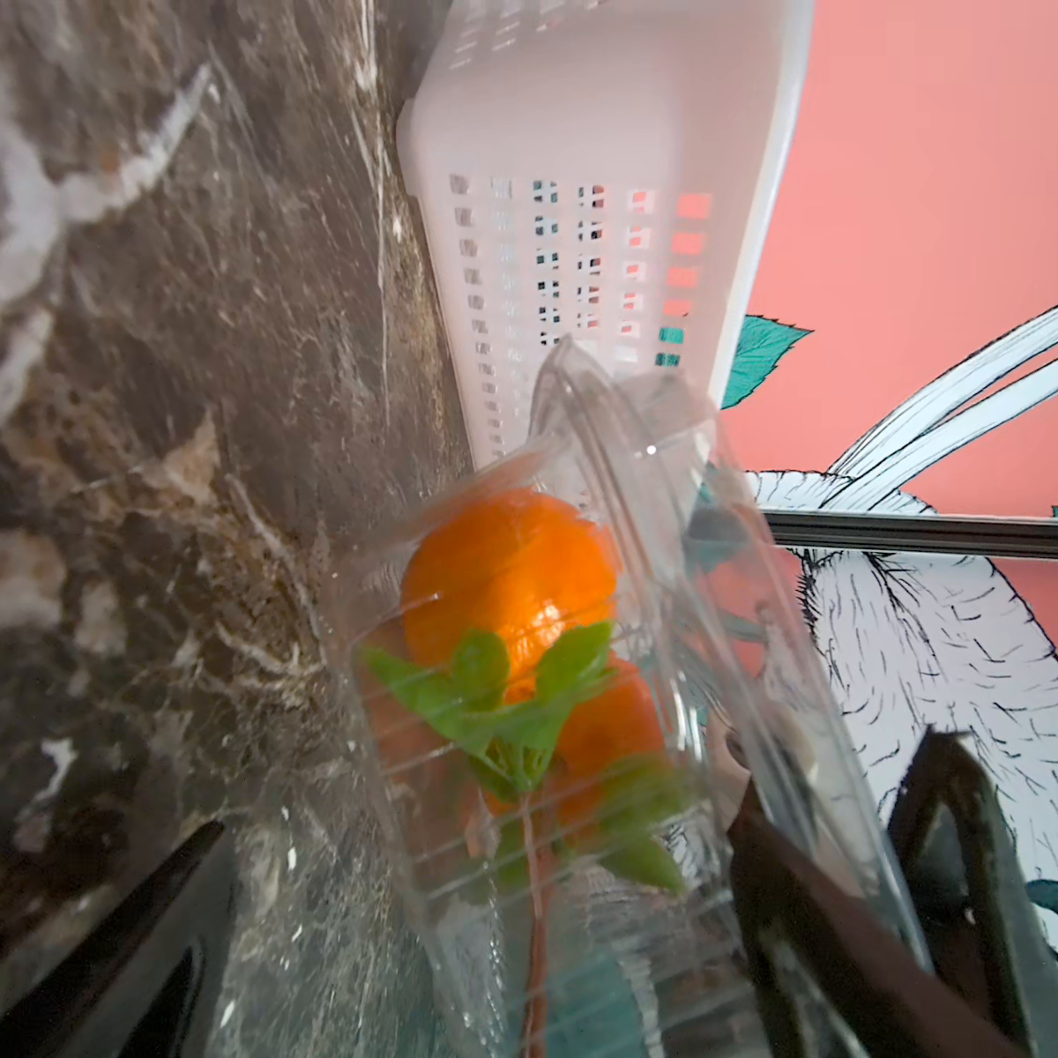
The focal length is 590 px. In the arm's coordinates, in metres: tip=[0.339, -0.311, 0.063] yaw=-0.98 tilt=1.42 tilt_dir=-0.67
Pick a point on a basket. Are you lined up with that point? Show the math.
Basket: at (562, 137)
Going straight down, the gripper lands at: (197, 817)
Error right in the image ≈ 0.104 m
Error up in the image ≈ 0.139 m
Image right, in the arm's axes = (cos(yaw), sin(yaw)) = (cos(-0.98), sin(-0.98)) = (0.557, -0.830)
Image up, in the arm's axes = (-sin(yaw), cos(yaw)) = (0.830, 0.557)
Move = error right * image right + error up * image up = 0.104 * (0.557, -0.830) + 0.139 * (0.830, 0.557) = (0.173, -0.009) m
New position = tip + move = (0.339, -0.311) + (0.173, -0.009) = (0.512, -0.320) m
Length of the move = sqrt(0.173^2 + (-0.009)^2) = 0.173 m
Lined up (within 0.02 m)? 0.173 >= 0.02, so no
